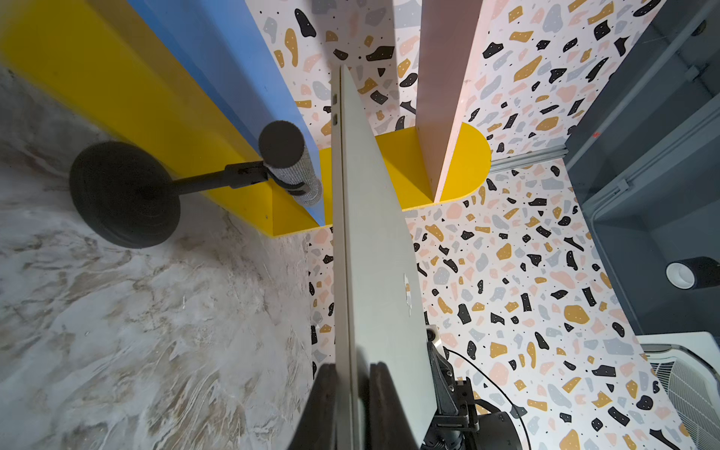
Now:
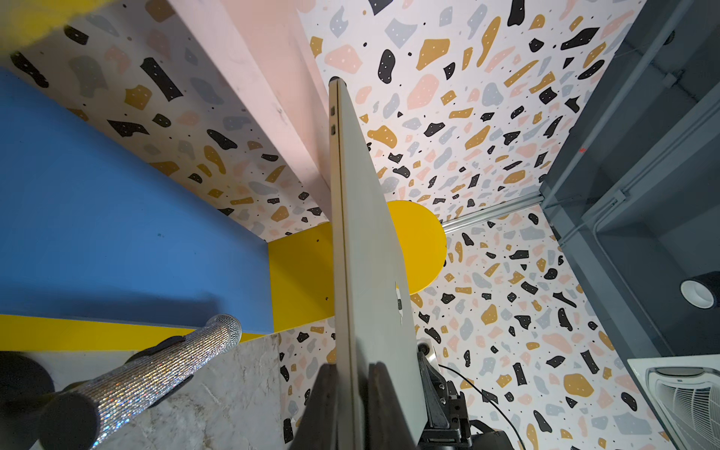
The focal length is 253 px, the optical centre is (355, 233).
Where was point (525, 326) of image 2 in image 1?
[536, 264]
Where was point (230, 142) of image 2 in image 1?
[310, 28]
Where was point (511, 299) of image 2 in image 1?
[525, 240]
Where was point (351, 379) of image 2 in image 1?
on the gripper
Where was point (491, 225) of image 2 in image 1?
[514, 173]
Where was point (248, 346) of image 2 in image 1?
[289, 248]
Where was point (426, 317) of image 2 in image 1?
[446, 250]
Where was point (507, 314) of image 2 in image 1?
[520, 252]
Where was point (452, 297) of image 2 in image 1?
[471, 235]
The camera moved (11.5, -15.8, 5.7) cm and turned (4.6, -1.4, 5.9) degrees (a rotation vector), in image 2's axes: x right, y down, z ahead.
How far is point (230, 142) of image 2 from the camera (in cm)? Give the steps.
In image 1: (310, 28)
Lens distortion: small, but non-square pixels can throw off triangulation
Depth by eye: about 44.0 cm
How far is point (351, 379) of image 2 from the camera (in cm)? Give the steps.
In image 1: it moves with the camera, so can't triangulate
Depth by eye: about 7.9 cm
